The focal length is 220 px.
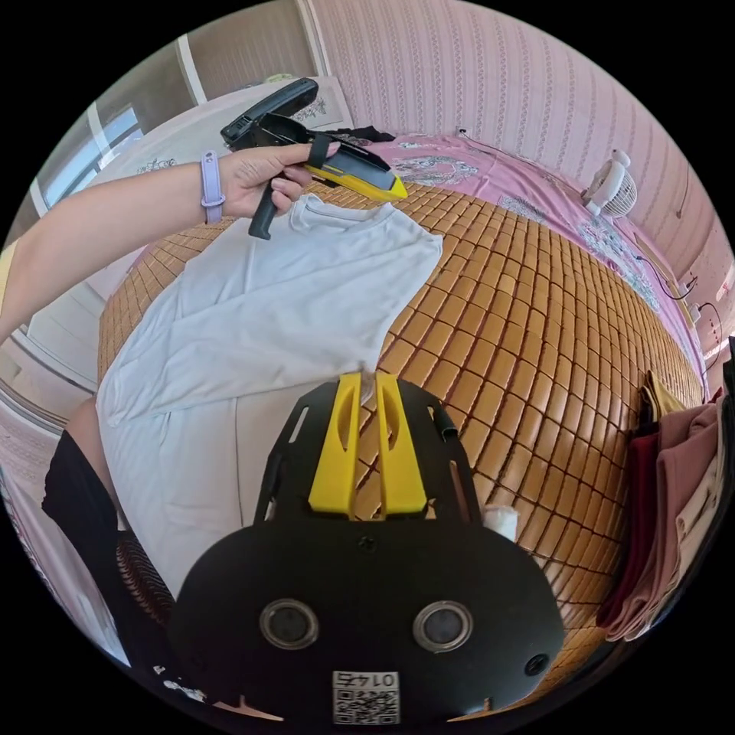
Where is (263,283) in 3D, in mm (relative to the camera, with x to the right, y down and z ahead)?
(-137, -120, 248)

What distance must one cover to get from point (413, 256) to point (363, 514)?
26.7cm

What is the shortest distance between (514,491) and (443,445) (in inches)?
4.79

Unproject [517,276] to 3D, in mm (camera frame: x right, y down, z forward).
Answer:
(184, -123, 214)

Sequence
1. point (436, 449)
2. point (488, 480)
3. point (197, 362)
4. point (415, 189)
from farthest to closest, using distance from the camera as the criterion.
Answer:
point (415, 189)
point (197, 362)
point (488, 480)
point (436, 449)

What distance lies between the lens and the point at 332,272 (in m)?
0.24

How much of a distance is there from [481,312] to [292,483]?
0.708 feet

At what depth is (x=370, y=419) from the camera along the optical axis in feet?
0.56

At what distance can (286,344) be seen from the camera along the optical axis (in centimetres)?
20.6

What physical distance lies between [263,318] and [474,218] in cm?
34.9

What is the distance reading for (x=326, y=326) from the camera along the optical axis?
0.687 feet

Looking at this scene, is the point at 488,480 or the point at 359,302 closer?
the point at 488,480

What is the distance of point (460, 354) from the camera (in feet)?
0.60

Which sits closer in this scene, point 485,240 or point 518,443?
point 518,443

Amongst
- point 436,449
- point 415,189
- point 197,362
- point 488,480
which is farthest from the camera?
point 415,189

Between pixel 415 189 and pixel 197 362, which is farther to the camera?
pixel 415 189

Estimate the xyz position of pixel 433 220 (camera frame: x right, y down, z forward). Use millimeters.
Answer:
(98, -233, 266)

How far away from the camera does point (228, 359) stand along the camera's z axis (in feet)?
0.68

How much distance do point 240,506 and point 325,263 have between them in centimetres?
28.0

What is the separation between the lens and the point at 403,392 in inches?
3.91

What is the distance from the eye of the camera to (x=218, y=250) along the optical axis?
302mm

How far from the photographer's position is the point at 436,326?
19.6cm
